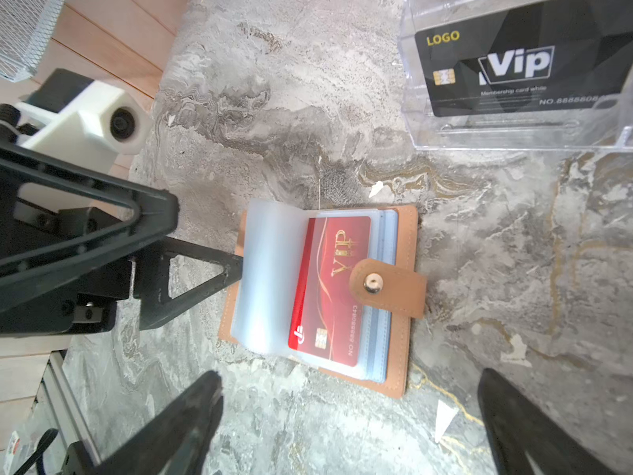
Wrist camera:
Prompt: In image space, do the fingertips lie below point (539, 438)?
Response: No.

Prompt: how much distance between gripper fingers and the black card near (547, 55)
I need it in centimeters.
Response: 15.5 centimeters.

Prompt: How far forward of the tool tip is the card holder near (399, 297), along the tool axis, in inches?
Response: 1.8 inches.

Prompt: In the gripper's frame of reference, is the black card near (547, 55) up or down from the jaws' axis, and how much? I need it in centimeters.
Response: 10.2 centimeters up.

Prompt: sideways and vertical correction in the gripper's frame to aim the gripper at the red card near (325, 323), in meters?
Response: 0.018 meters left, 0.036 meters down.

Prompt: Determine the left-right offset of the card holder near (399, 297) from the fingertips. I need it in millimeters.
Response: 24 millimeters right.

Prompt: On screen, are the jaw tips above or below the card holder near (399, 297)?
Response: Below.

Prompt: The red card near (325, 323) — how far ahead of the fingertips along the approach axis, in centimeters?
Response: 6.6 centimeters.

